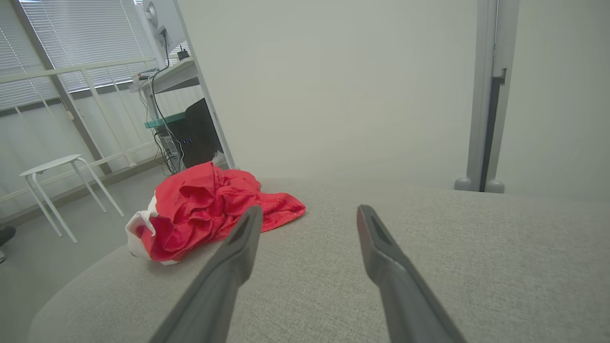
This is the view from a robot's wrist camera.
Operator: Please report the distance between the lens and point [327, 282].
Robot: 0.234 metres
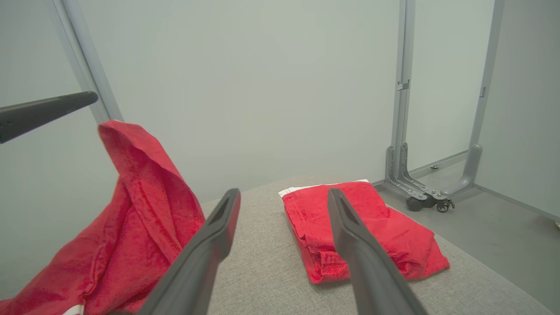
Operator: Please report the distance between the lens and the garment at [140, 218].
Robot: 0.238 metres
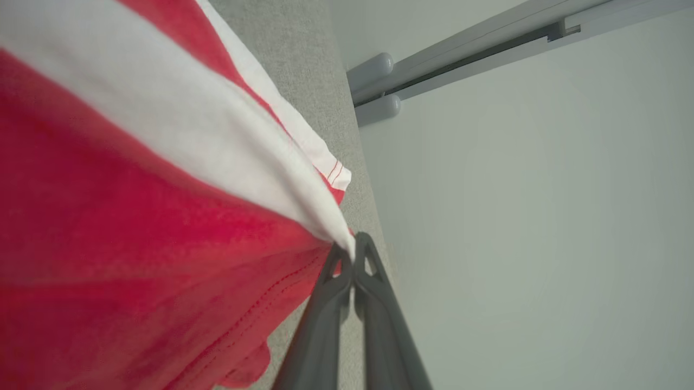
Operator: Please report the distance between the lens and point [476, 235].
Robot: 0.471 metres
